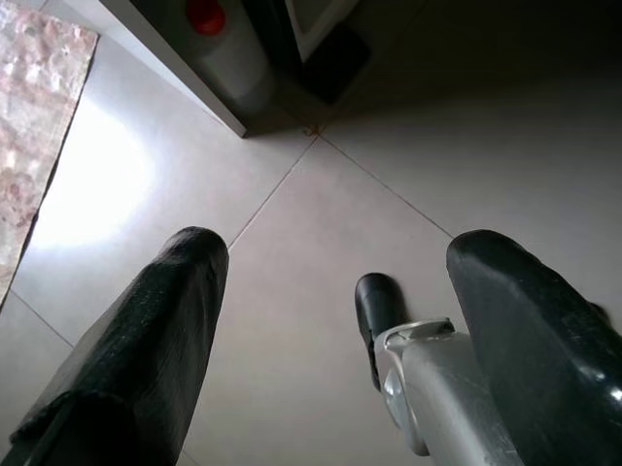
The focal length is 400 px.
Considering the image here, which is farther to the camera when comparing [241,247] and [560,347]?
[241,247]

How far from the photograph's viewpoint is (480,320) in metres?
0.086

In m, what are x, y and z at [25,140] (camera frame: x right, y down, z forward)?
(-0.561, -0.186, 0.760)

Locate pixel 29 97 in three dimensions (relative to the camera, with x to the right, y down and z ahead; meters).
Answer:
(-0.554, -0.269, 0.762)

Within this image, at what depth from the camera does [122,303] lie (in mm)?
66

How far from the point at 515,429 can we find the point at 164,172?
2.399ft

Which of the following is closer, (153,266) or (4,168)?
(153,266)

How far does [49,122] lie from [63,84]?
0.256 ft

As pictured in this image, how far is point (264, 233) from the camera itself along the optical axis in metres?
0.694

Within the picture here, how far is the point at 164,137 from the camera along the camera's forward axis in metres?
0.719

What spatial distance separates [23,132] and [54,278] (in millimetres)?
291

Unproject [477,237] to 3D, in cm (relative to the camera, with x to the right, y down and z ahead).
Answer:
(3.9, 0.0, 9.4)

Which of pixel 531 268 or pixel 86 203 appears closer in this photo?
pixel 531 268

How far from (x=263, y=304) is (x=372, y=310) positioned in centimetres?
19.1

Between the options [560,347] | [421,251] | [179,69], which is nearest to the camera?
[560,347]

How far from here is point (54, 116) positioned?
2.473 ft

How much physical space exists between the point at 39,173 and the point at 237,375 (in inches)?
21.30

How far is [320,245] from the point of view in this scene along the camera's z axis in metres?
0.682

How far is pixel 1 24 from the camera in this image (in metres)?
0.773

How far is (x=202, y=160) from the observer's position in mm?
709

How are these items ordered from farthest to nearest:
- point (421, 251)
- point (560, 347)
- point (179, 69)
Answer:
point (421, 251) → point (179, 69) → point (560, 347)

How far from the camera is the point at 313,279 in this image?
2.237 ft

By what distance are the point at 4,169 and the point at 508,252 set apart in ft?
3.109
